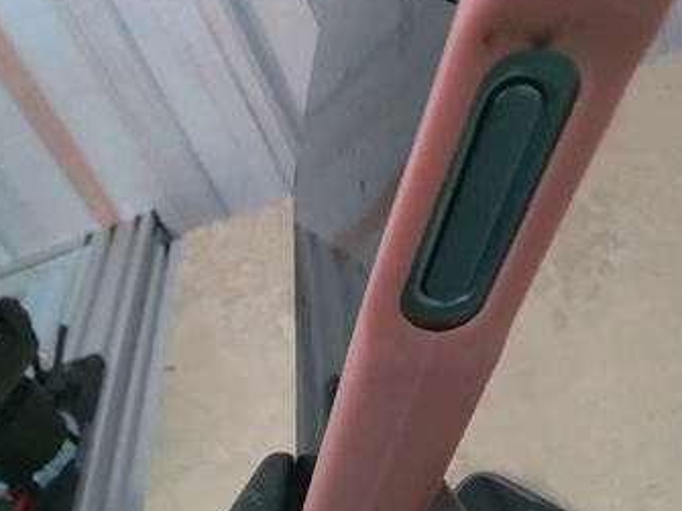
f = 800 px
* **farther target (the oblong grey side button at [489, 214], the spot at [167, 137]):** the spot at [167, 137]
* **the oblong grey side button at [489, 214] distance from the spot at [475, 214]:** 0.1cm
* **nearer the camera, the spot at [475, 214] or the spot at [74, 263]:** the spot at [475, 214]
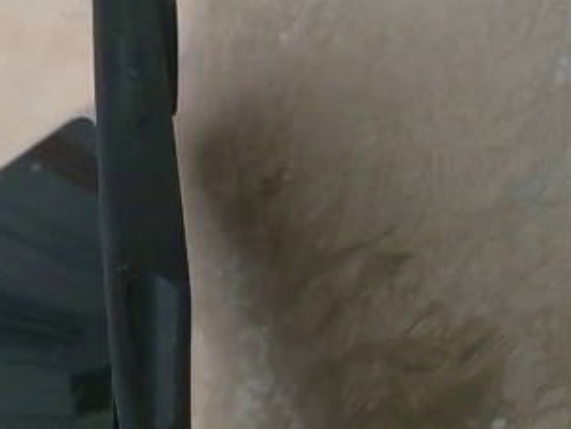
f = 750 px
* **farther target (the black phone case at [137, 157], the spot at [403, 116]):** the spot at [403, 116]
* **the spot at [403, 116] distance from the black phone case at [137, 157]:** 6.8cm
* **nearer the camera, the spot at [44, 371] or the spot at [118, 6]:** the spot at [118, 6]
